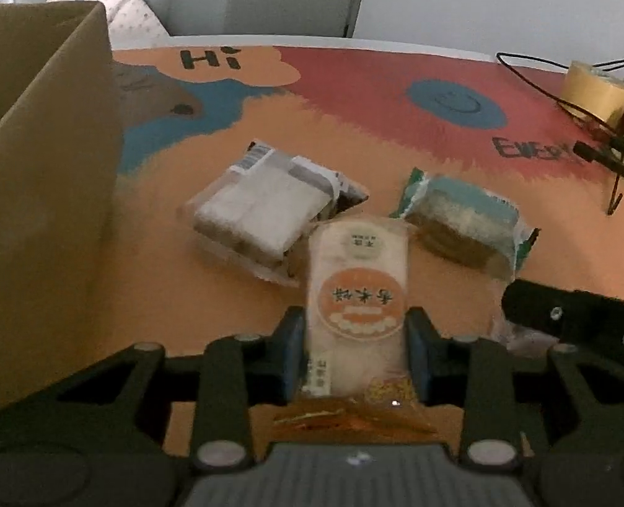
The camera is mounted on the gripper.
Find a cardboard box and give the pixel. Answer: (21, 229)
At which pixel can you see a white wrapped cake, and how far away, in millimeters? Answer: (263, 210), 207 millimetres
At which pixel can you see a teal-green wrapped cake, and how far away, in millimeters? Answer: (465, 222), 230 millimetres
Locate the orange round label and estimate the distance from the camera (millimeters). Answer: (359, 290), 145 millimetres
Check which of point (517, 260) and point (307, 62) is farther from the camera. Answer in a sentence. Answer: Of point (517, 260) and point (307, 62), the one farther from the camera is point (307, 62).
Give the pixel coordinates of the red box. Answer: I can't see the red box here.
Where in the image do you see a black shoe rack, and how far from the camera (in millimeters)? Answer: No black shoe rack in view, so I can't say.
Compute the depth of point (416, 245) in camera coordinates. Answer in a sentence. Answer: The picture puts point (416, 245) at a depth of 241 millimetres.
